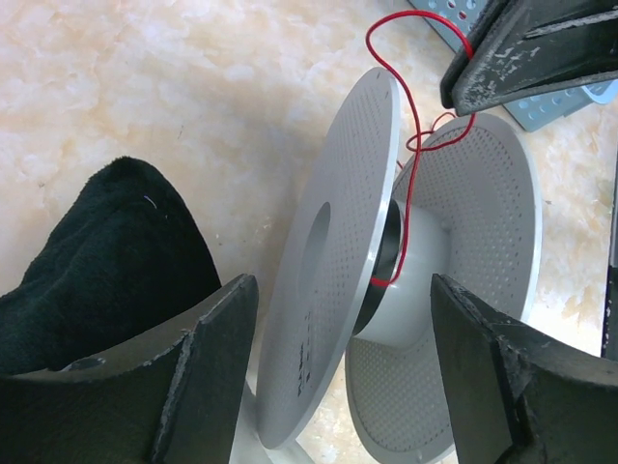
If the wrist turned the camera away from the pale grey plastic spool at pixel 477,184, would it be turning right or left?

Left.

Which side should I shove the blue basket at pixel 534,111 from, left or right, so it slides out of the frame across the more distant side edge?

Right.

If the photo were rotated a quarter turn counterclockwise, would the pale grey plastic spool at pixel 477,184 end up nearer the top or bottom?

Top.

